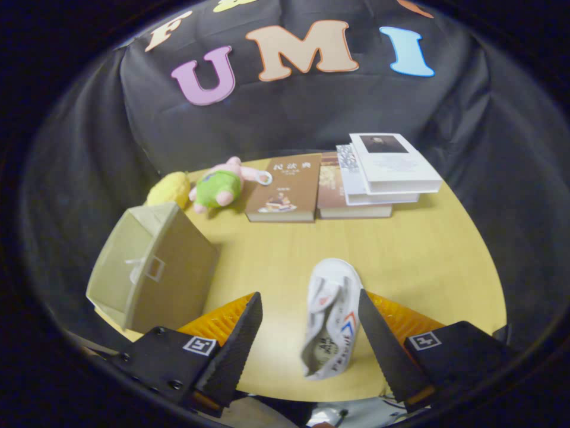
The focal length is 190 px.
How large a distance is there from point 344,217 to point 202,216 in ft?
1.320

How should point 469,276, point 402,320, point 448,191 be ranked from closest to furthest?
point 402,320, point 469,276, point 448,191

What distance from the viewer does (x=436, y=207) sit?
37.4 centimetres

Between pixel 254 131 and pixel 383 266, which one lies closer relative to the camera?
pixel 383 266

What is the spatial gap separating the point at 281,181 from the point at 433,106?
65.3 cm

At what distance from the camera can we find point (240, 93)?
2.041 ft

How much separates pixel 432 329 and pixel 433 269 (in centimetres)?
30.4

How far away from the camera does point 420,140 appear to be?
0.591m

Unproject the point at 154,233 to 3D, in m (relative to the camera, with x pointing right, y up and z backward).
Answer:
(-0.336, -0.053, -0.415)

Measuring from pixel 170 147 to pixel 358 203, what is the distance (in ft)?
3.079

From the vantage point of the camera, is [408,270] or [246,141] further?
[246,141]

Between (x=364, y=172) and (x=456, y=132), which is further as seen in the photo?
(x=456, y=132)

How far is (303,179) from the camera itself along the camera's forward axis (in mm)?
510

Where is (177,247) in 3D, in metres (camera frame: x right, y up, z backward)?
(-0.200, -0.067, -0.315)

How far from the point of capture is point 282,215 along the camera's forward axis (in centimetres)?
44.5

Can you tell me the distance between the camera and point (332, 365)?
18.2cm

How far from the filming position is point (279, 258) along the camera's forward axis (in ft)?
1.287

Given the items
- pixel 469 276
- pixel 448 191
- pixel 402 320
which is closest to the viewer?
pixel 402 320

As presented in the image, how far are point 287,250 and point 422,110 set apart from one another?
2.387 feet

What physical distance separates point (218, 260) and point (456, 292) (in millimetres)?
517

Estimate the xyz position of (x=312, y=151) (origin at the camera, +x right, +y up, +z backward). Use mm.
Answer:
(111, 307, -785)

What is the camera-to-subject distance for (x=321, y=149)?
0.771m

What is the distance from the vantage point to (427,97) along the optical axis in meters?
0.431
